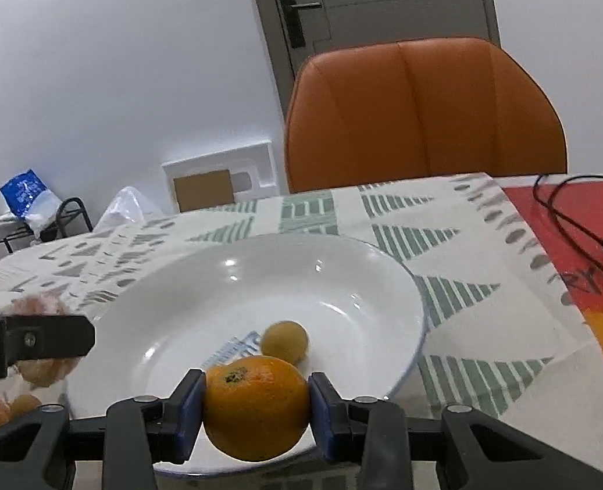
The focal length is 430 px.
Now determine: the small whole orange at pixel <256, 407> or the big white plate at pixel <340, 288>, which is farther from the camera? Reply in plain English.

I'd go with the big white plate.

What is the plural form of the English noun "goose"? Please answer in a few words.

The plural is "geese".

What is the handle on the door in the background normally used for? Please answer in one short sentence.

It is normally used to open and close the door.

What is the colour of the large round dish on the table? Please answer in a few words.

It is white.

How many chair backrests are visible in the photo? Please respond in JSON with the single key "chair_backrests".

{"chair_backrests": 1}

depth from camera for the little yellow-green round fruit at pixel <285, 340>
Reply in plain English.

The camera is 23.4 cm from the little yellow-green round fruit at pixel <285, 340>.

